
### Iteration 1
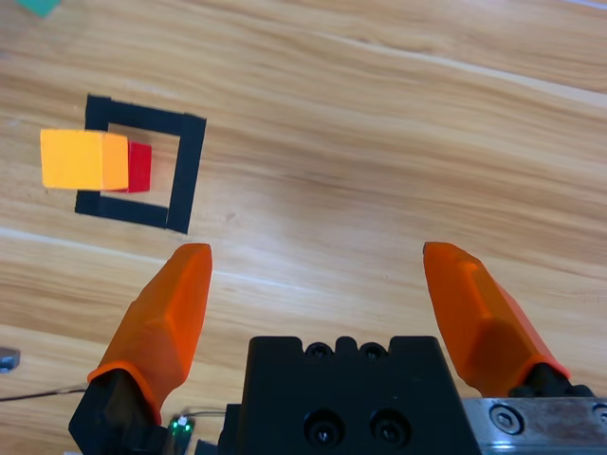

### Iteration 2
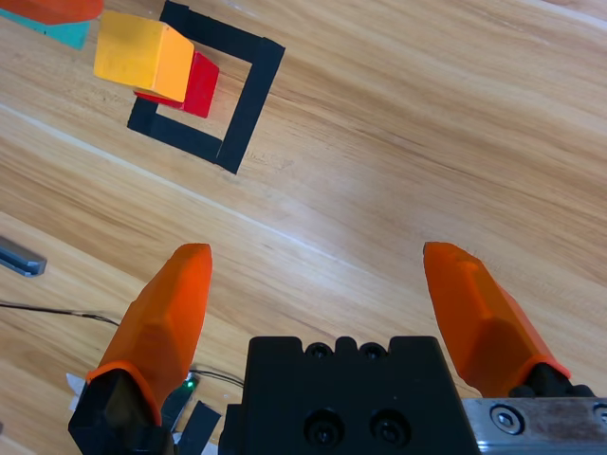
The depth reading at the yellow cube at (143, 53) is 8 in.
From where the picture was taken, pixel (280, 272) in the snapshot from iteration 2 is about 12 in away.
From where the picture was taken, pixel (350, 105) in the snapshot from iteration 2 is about 11 in away.
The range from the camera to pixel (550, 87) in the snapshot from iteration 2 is 10 in.
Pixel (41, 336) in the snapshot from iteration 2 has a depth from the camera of 14 in.
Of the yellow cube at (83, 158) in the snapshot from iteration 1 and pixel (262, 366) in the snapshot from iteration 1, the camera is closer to pixel (262, 366) in the snapshot from iteration 1.
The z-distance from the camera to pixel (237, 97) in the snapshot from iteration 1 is 12 in.
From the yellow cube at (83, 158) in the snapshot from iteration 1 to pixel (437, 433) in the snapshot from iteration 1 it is 10 in.
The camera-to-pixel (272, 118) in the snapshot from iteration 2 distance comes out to 11 in.
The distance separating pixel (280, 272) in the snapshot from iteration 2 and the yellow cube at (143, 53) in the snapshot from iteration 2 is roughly 7 in.
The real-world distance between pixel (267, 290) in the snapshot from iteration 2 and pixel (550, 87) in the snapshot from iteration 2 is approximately 10 in.
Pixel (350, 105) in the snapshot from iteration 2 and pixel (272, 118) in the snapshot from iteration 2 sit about 2 in from each other.
